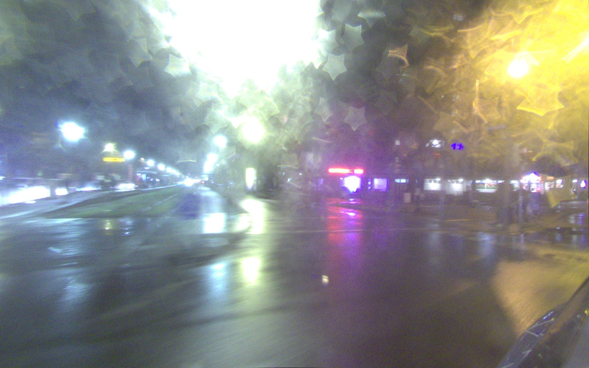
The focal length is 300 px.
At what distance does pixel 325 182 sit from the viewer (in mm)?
50342

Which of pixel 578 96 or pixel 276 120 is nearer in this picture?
pixel 578 96

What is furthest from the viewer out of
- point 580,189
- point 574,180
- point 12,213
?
point 580,189

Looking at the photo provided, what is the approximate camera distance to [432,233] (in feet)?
32.0

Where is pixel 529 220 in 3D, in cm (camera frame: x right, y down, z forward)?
(1116, 177, 1421)

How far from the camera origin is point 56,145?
3778 centimetres

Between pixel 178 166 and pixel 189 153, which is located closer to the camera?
pixel 178 166

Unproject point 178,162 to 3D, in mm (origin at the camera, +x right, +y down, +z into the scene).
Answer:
(-2345, -355, 6357)

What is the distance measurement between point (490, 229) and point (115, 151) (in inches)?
2899

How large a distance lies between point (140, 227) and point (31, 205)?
560 inches

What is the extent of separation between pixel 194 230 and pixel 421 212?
1290 centimetres

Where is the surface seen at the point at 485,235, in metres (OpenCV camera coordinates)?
(6.12, 1.67, 9.55)

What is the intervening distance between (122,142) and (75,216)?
64.3 m

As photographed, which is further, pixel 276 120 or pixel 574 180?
pixel 276 120

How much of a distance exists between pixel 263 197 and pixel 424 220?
75.5 feet

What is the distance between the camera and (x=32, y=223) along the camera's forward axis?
33.8 feet

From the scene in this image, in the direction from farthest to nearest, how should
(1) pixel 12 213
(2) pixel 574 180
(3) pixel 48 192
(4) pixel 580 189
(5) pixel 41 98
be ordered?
(4) pixel 580 189 → (2) pixel 574 180 → (5) pixel 41 98 → (3) pixel 48 192 → (1) pixel 12 213

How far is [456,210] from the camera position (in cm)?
1791

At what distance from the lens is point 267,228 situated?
1020 centimetres

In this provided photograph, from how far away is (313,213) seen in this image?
51.5 feet

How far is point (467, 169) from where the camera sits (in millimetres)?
53491

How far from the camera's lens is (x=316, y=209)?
18.1m

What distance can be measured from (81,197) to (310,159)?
138 feet
